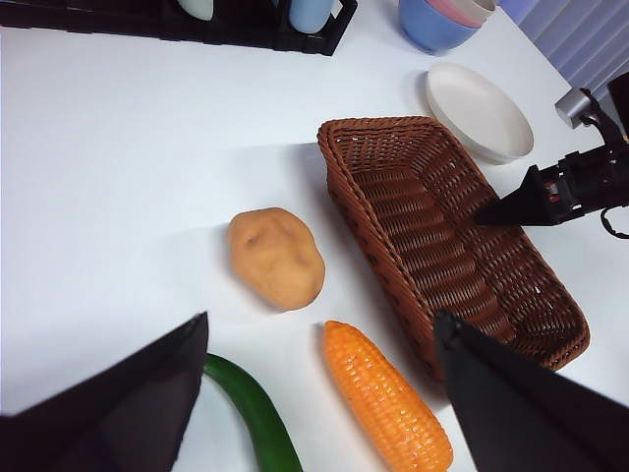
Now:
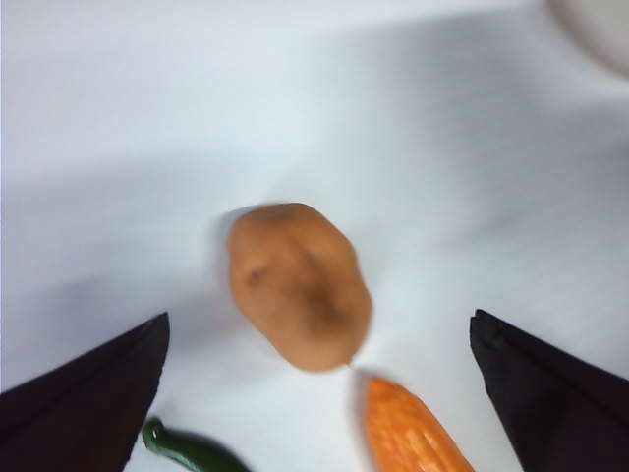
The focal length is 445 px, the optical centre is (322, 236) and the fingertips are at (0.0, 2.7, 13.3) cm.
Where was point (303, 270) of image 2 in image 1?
[282, 234]
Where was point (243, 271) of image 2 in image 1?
[242, 240]
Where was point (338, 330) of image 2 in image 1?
[306, 270]
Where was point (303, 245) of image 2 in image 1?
[280, 222]
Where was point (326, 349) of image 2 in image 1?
[298, 282]
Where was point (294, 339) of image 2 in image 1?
[277, 276]
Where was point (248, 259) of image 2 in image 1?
[245, 231]
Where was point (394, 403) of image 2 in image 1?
[343, 328]
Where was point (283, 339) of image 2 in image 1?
[271, 277]
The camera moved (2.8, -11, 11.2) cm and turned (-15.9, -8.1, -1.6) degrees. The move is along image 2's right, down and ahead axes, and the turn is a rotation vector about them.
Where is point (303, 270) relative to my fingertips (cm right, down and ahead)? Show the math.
In image 1: (282, 234)
Lens distortion: small
Without the rotation = (282, 234) rotated by (15.9, 8.1, 1.6) degrees = (347, 107)
Shift in y = 107 - 270 = -163 px
Pixels from centre = 107 - 236 = -129 px
Depth = (focal length × move down - pixels from centre × move ahead) / shift = (445 × (-11) - (-129) × 11.2) / (-163) = (-4895 - (-1444.8)) / (-163) = -3450.2 / (-163) = 21.2 cm
Right of the camera = (x - centre x) × depth / focal length = (303 - 322) × 21.2 / 445 = -0.9 cm
Down from the camera = (y - centre y) × depth / focal length = (270 - 236) × 21.2 / 445 = 1.6 cm
Offset = (right, down, depth) - fingertips = (-0.9, 1.6, 21.2) - (0.0, 2.7, 13.3) = (-0.9, -1.1, 7.9) cm
Would closing now pinch that exact spot? no
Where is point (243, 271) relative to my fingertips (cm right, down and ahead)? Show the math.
In image 1: (242, 240)
Lens distortion: small
Without the rotation = (242, 240) rotated by (15.9, 8.1, 1.6) degrees = (306, 113)
Shift in y = 113 - 271 = -158 px
Pixels from centre = 113 - 236 = -123 px
Depth = (focal length × move down - pixels from centre × move ahead) / shift = (445 × (-11) - (-123) × 11.2) / (-158) = (-4895 - (-1377.6)) / (-158) = -3517.4 / (-158) = 22.3 cm
Right of the camera = (x - centre x) × depth / focal length = (243 - 322) × 22.3 / 445 = -4.0 cm
Down from the camera = (y - centre y) × depth / focal length = (271 - 236) × 22.3 / 445 = 1.8 cm
Offset = (right, down, depth) - fingertips = (-4.0, 1.8, 22.3) - (0.0, 2.7, 13.3) = (-4.0, -0.9, 9.0) cm
Would closing now pinch that exact spot? no
